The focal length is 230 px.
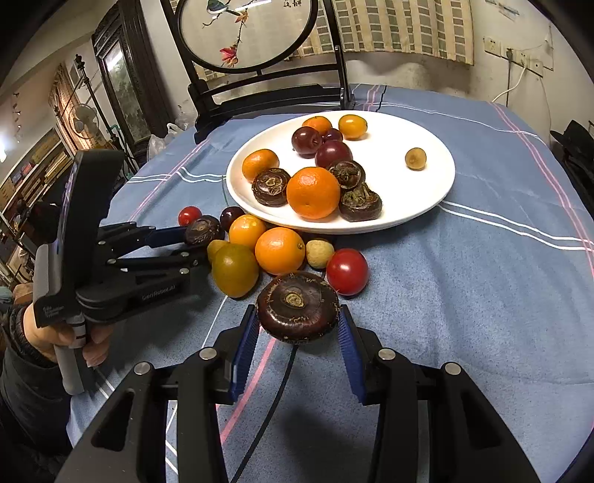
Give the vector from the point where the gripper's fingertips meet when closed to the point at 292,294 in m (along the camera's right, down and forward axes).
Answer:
(-0.004, -0.016, -0.016)

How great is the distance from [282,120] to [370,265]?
0.377 metres

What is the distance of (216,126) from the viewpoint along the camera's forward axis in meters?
0.494

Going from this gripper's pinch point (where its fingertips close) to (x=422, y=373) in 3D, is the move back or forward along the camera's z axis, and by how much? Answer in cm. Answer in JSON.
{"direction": "back", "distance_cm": 6.0}

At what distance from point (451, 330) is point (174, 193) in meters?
0.380

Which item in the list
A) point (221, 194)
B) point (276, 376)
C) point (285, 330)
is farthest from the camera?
point (221, 194)

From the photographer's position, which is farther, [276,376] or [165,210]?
[165,210]

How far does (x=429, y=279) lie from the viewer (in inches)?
5.77

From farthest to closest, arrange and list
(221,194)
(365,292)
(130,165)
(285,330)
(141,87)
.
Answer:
1. (130,165)
2. (141,87)
3. (221,194)
4. (365,292)
5. (285,330)

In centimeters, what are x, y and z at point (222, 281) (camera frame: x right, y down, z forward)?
(-5.7, 2.1, 16.5)

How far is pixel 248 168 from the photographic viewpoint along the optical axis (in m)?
0.231

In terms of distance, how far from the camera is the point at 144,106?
1020 mm

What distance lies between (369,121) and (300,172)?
0.633ft

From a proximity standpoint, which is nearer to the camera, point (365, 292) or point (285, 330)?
point (285, 330)

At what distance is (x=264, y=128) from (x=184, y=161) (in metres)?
0.172

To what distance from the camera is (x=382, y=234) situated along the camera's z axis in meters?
0.183

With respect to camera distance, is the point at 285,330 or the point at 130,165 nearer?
the point at 285,330

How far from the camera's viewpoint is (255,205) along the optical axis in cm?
21.5

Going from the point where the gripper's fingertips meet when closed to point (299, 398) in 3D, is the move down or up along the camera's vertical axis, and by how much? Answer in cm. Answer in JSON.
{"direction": "down", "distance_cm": 5.4}

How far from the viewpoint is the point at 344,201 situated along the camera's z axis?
0.598ft

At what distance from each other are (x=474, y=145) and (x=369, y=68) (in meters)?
0.823

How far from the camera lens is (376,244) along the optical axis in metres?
0.179

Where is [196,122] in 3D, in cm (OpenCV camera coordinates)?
(-24.0, -30.9, 44.0)

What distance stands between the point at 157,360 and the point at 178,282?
0.082 metres

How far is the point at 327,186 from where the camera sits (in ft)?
0.567

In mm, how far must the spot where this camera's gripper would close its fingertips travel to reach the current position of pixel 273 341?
38

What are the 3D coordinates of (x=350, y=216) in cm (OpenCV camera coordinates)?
(4.3, -3.0, 18.4)
